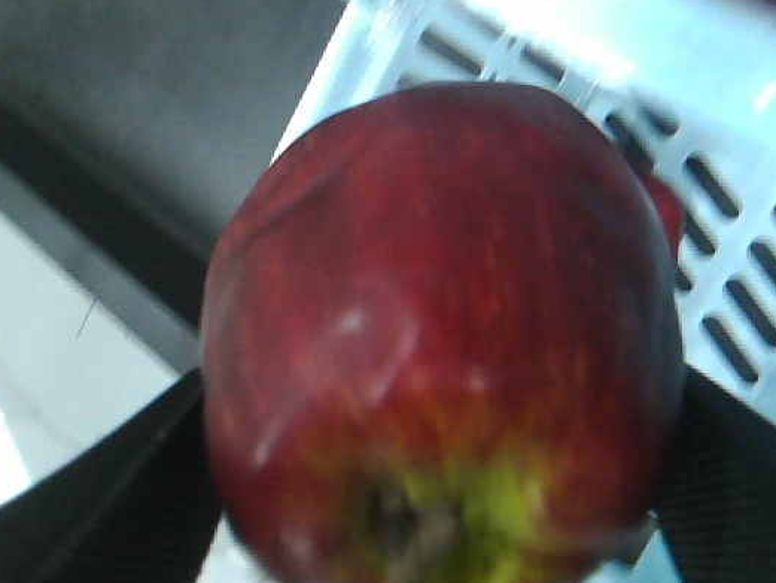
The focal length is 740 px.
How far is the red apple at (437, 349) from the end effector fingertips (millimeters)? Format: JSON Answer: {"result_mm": 42}
